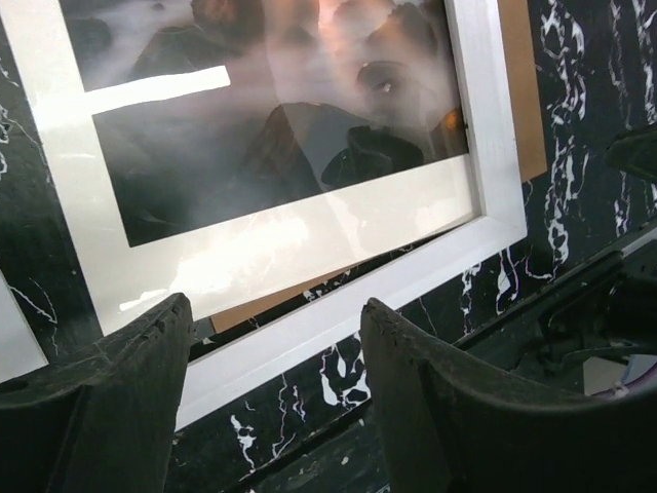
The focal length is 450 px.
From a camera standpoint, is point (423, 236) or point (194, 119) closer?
point (194, 119)

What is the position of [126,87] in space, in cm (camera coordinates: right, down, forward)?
(-10.0, -7.9, 21.0)

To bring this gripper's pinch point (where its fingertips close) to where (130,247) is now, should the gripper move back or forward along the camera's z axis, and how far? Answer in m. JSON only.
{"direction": "forward", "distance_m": 0.072}

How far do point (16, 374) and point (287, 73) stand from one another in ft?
0.68

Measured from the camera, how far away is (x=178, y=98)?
224 millimetres

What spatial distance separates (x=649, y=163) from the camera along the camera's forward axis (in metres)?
0.25

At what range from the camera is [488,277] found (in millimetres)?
373

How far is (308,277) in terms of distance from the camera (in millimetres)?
279

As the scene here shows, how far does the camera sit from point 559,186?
0.41 m

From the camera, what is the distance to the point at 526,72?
1.188 feet

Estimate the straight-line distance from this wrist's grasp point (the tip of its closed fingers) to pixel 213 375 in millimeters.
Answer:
108

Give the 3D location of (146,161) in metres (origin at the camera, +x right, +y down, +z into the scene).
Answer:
(-0.094, -0.044, 0.219)

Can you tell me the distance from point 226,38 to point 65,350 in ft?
0.60

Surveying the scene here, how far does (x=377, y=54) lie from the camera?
28.6cm

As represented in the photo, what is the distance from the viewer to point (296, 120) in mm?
262

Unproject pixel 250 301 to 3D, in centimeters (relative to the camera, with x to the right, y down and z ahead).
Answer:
(-4.6, 3.3, 26.0)

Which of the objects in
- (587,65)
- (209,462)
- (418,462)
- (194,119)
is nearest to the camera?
(418,462)

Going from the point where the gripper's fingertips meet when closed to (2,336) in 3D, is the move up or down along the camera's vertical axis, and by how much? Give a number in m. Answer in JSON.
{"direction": "down", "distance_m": 0.020}

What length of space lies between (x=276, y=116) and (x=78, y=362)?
19.8cm

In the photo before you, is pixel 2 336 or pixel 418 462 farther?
pixel 2 336

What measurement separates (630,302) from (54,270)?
471mm

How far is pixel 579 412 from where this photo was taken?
0.147 ft

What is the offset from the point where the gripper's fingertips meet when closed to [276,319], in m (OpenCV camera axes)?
(-0.014, 0.026, 0.123)

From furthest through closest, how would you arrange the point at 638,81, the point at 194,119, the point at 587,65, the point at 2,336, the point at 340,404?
the point at 638,81
the point at 587,65
the point at 340,404
the point at 194,119
the point at 2,336

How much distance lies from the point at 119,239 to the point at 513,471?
0.681ft

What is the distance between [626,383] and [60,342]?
0.56 metres
